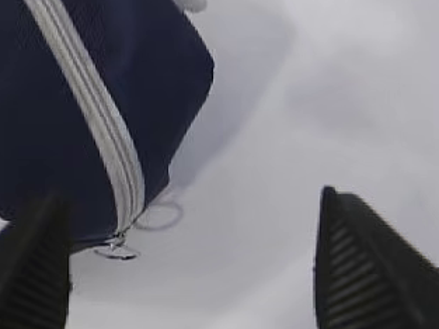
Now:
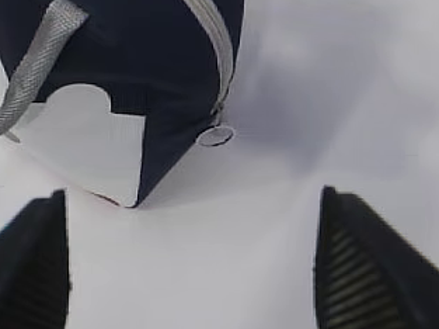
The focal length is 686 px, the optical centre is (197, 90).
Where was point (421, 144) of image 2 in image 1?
hidden
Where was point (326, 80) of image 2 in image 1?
[292, 202]
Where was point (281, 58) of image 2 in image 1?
[252, 157]
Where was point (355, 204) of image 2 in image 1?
on the gripper
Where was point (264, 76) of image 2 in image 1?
[224, 173]
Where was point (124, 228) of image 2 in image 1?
out of view
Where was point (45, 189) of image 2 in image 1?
out of view
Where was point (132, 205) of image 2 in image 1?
hidden
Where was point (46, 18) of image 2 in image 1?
out of view
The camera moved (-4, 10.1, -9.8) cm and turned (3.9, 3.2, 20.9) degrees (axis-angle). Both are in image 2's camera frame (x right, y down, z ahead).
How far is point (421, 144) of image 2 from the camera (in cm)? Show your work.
In image 1: hidden, so can't triangulate
Depth by eye ~ 59.1 cm
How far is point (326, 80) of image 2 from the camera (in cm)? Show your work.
In image 1: (292, 202)
Lens distortion: small
With the camera's turn undone = (292, 202) rotated by (-3.9, -3.2, -20.9) degrees = (297, 214)
Shift in y = 214 - 80 = 134 px
Pixels from centre = 214 - 90 = 124 px
Depth = (focal length * move down - pixels from centre * move ahead) / shift = (686 * 10.1 - 124 * (-9.8)) / 134 = (6928.6 - (-1215.2)) / 134 = 8143.8 / 134 = 60.8 cm
